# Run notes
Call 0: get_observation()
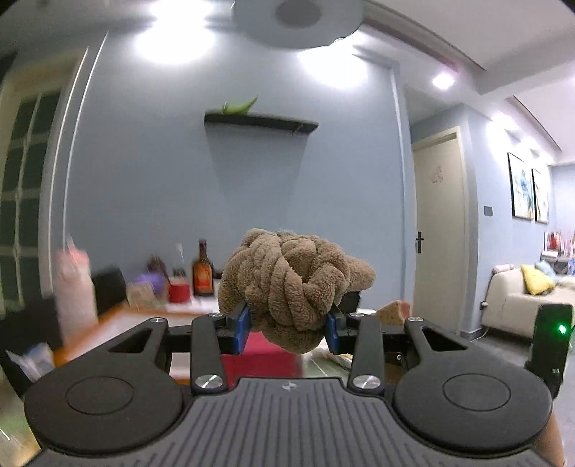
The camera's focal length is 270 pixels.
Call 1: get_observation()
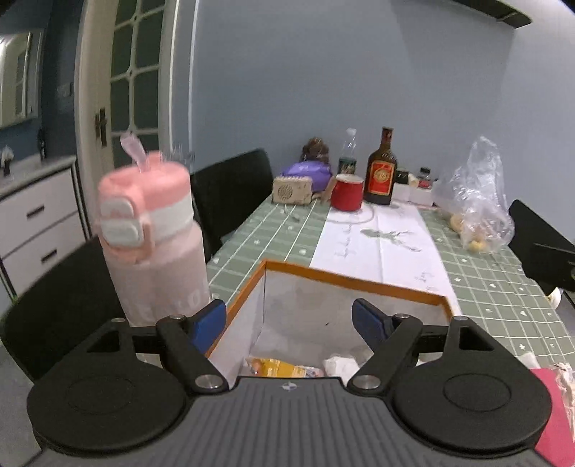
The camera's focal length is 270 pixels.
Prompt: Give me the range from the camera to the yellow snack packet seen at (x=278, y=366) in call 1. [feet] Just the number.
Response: 0.8

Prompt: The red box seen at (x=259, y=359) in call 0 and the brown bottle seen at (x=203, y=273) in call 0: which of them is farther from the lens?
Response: brown bottle

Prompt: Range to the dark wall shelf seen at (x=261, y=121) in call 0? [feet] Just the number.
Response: 4.1

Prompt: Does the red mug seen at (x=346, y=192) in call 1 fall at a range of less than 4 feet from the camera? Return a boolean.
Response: True

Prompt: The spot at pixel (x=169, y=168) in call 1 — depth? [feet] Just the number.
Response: 0.5

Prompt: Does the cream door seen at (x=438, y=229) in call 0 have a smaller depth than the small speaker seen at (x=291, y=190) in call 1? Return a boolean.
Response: False

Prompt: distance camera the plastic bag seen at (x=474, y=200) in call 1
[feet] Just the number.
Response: 1.9

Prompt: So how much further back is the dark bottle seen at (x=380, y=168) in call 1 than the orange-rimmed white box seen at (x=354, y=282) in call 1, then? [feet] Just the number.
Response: 1.6

